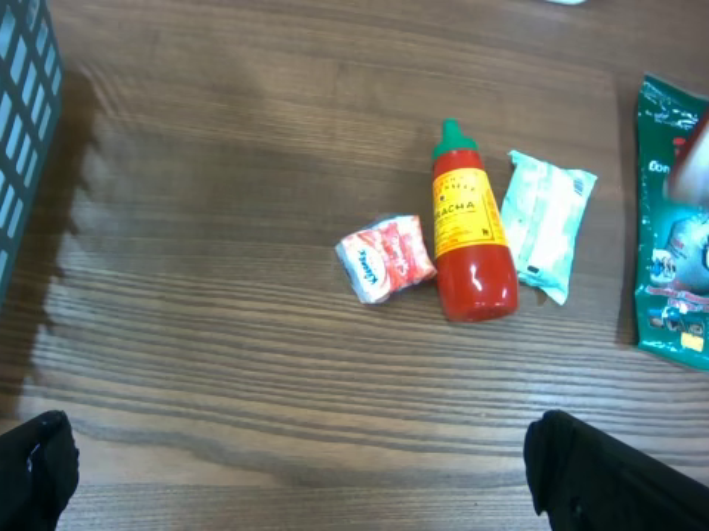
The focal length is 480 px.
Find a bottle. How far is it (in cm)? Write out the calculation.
Position in the image: (473, 252)
Endpoints: (435, 222), (499, 217)
Apparent size = √((499 − 435)² + (222 − 217)²) = 64 px
Physical size ≈ 4.9 cm
Depth = focal length × physical size ÷ apparent size = 480 × 4.9 ÷ 64 = 36.8 cm
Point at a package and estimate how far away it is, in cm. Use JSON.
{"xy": [548, 191], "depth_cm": 41.6}
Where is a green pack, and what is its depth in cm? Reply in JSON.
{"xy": [696, 301], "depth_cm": 44.3}
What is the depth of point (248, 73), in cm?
42.7
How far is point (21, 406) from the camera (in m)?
0.331
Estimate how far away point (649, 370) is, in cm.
43.1
